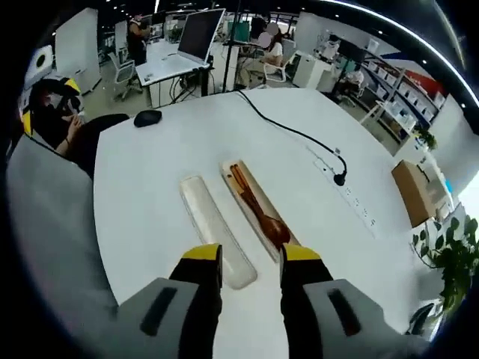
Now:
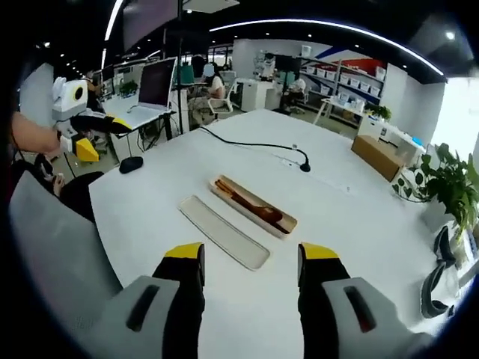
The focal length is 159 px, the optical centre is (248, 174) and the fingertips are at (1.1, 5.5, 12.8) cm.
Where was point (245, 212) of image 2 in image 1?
[251, 218]
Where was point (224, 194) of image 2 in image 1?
[234, 187]
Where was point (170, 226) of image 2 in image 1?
[163, 206]
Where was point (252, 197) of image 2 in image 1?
[265, 202]
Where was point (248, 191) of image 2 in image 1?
[262, 191]
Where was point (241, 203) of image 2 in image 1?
[250, 205]
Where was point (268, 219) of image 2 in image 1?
[272, 237]
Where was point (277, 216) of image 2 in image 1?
[284, 237]
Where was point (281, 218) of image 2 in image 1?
[288, 240]
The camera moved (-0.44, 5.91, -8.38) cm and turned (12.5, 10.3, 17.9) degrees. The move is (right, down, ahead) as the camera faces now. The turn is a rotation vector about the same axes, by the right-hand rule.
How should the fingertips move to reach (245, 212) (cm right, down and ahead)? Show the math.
Same point in image 1: (251, 218)
Lens distortion: small
Without the rotation = (251, 218) rotated by (-12.5, -10.3, -17.9) degrees = (242, 259)
Shift in y = 259 - 212 = 47 px
Pixels from centre = 259 - 174 = 85 px
Depth = (focal length * move down - pixels from centre * move ahead) / shift = (159 * 5.91 - 85 * (-8.38)) / 47 = (939.69 - (-712.3)) / 47 = 1651.99 / 47 = 35.1 cm
Right of the camera ~ -0.5 cm
Down from the camera ~ 8.6 cm
From the fingertips = (right, down, depth) - fingertips = (-0.5, 8.6, 35.1) - (1.1, 5.5, 12.8) = (-1.6, 3.1, 22.3) cm
Between the fingers? no
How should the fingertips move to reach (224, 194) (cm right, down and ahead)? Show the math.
Same point in image 1: (234, 187)
Lens distortion: small
Without the rotation = (234, 187) rotated by (-12.5, -10.3, -17.9) degrees = (214, 232)
Shift in y = 232 - 194 = 38 px
Pixels from centre = 232 - 174 = 58 px
Depth = (focal length * move down - pixels from centre * move ahead) / shift = (159 * 5.91 - 58 * (-8.38)) / 38 = (939.69 - (-486.04)) / 38 = 1425.73 / 38 = 37.5 cm
Right of the camera = (x - centre x) * depth / focal length = (224 - 248) * 37.5 / 159 = -5.7 cm
Down from the camera = (y - centre y) * depth / focal length = (194 - 174) * 37.5 / 159 = 4.7 cm
From the fingertips = (right, down, depth) - fingertips = (-5.7, 4.7, 37.5) - (1.1, 5.5, 12.8) = (-6.8, -0.8, 24.7) cm
Between the fingers? no
